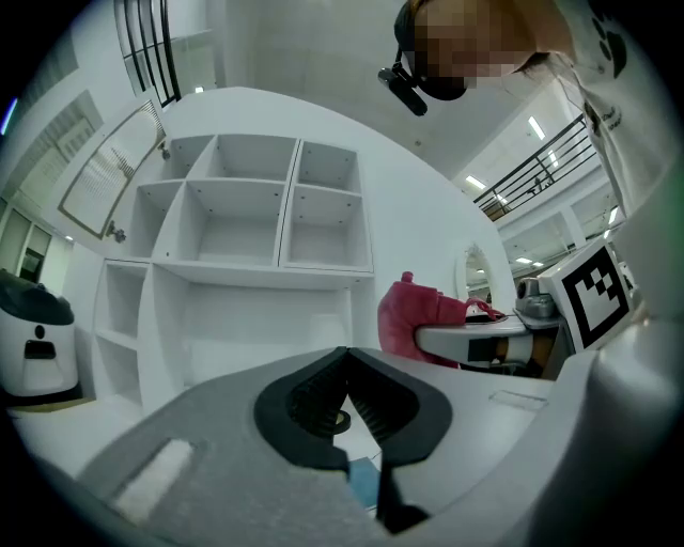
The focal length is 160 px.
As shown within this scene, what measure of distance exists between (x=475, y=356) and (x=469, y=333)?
18 mm

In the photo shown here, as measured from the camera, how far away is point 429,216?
1.03 metres

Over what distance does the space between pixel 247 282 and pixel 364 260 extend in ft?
1.38

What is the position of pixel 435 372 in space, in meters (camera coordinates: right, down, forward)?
(0.046, 0.050, 0.066)

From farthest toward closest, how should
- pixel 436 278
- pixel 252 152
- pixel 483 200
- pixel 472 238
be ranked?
pixel 483 200 → pixel 472 238 → pixel 436 278 → pixel 252 152

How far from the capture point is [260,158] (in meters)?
0.66

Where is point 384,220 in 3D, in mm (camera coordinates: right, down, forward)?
(239, -291, 887)

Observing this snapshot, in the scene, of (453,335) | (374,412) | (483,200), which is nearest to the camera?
(374,412)

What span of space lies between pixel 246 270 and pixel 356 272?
0.31m

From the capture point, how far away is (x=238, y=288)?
1.918 feet

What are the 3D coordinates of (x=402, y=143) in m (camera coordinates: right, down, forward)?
(1.677, -3.588, 3.678)

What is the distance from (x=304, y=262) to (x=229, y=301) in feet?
1.15

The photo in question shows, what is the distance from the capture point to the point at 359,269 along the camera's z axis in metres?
0.48

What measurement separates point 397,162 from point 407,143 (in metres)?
3.93

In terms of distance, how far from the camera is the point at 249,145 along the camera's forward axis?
22.97 inches

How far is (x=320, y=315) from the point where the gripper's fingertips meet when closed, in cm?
38.1

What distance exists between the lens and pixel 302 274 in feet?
1.42

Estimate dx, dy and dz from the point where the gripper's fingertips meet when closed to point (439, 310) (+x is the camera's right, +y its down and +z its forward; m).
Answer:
(0.087, -0.015, 0.032)

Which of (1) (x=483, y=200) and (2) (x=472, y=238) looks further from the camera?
(1) (x=483, y=200)

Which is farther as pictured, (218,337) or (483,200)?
(483,200)

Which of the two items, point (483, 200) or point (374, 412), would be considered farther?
point (483, 200)

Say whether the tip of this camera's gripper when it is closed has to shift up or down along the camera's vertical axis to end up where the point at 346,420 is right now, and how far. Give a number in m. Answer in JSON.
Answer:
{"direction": "down", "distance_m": 0.433}

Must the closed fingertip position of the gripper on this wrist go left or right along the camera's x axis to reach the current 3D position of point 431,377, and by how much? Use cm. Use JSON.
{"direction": "right", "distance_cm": 3.4}

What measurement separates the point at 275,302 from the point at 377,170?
1.08m

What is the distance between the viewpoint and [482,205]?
297.8 cm

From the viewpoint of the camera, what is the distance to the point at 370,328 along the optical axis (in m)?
0.50

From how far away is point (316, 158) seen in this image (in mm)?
691
